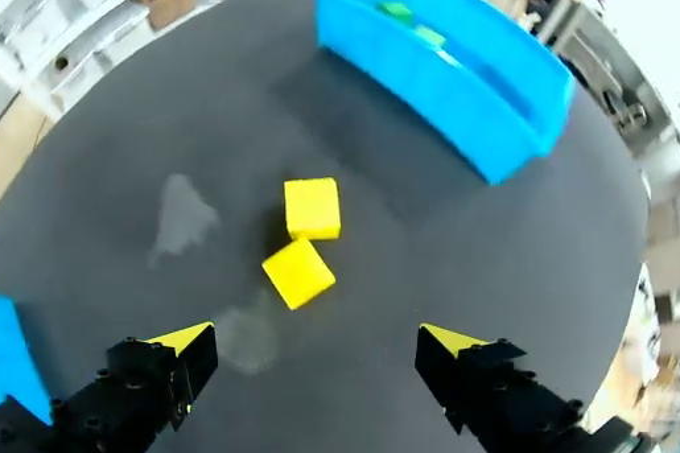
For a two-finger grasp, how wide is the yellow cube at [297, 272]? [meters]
0.030 meters.
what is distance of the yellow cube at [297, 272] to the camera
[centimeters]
15.3 centimeters.
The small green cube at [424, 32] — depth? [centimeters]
21.0 centimeters.
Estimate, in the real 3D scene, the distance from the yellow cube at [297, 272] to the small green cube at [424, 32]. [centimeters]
25.4 centimeters.
